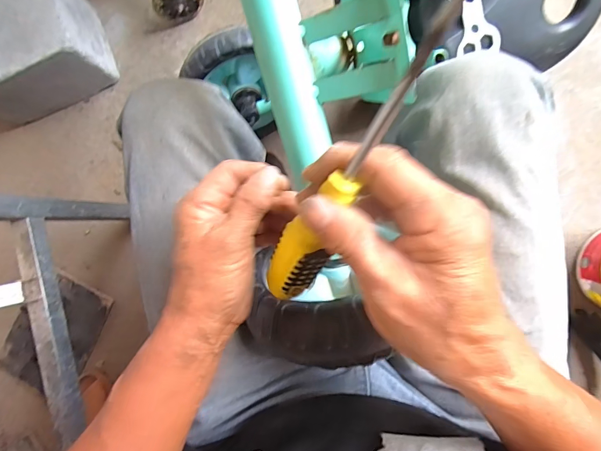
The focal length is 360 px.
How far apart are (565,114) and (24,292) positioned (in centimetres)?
100.5

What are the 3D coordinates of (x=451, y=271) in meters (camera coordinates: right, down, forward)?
(0.064, 0.020, 0.160)

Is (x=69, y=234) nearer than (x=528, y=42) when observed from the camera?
No

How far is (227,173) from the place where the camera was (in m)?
0.253

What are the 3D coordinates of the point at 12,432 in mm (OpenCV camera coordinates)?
(-685, 491, 821)

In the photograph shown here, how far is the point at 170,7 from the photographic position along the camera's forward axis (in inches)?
29.16

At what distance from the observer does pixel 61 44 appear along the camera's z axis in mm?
630

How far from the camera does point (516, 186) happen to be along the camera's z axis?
31.0 centimetres

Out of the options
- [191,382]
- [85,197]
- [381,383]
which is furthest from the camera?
[85,197]

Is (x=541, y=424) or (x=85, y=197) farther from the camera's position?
(x=85, y=197)

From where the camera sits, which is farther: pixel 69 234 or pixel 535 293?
pixel 69 234

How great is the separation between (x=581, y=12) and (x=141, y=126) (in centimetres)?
48.4

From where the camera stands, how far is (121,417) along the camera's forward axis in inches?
9.39

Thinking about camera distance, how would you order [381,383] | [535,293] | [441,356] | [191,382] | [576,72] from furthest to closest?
[576,72] → [381,383] → [535,293] → [191,382] → [441,356]

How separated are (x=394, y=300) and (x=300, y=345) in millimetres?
131

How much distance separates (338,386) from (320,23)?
0.988 ft

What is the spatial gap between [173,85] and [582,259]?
803mm

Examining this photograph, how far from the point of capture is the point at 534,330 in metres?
0.310

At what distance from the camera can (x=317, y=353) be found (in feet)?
0.886

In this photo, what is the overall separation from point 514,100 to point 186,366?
330mm

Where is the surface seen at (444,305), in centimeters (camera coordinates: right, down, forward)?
(6.2, 3.5, 16.2)

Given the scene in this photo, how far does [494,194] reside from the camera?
0.310 metres

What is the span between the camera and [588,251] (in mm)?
734
